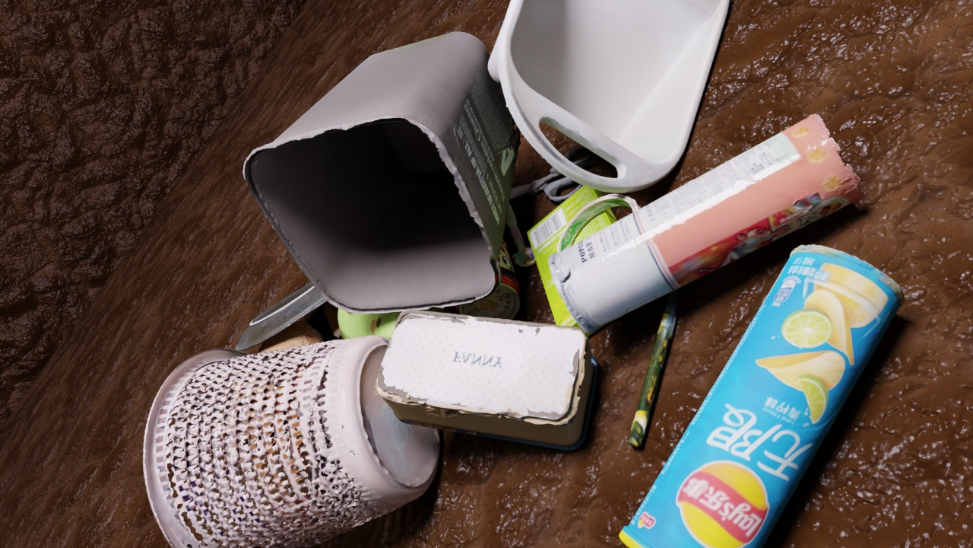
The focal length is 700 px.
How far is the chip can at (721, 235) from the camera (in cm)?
51.8
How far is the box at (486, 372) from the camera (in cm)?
56.9
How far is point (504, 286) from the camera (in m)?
0.68
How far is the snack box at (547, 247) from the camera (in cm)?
64.9
